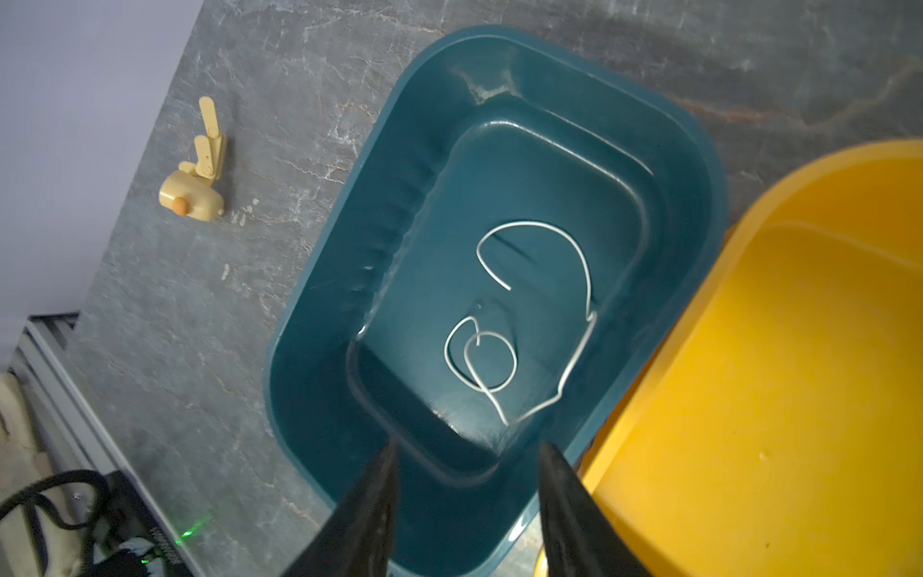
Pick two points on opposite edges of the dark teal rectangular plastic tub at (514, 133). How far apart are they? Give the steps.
Real size ≈ 24.2 cm
Edge pixels: (342, 496), (619, 75)
Size in pixels = sqrt((619 - 342)^2 + (496 - 75)^2) = 504 px
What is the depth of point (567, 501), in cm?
7.0
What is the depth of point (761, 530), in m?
0.17
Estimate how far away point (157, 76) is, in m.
0.33
